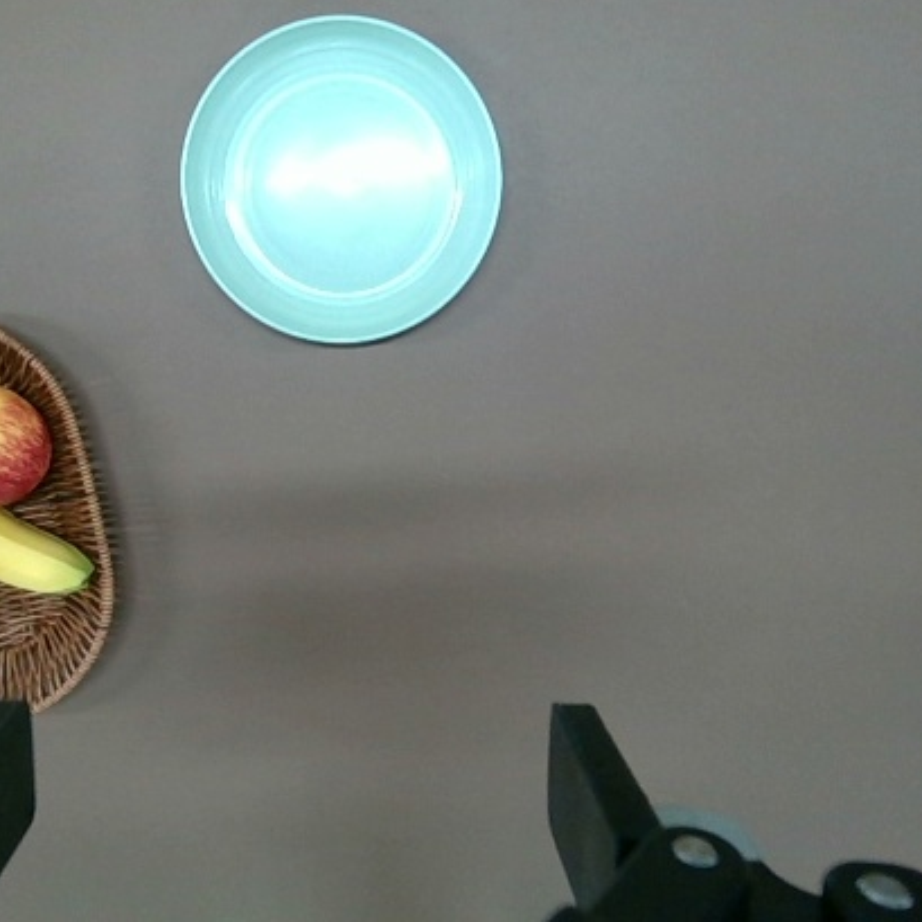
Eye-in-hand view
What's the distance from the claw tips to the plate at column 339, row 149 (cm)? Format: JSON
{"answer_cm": 44.3}
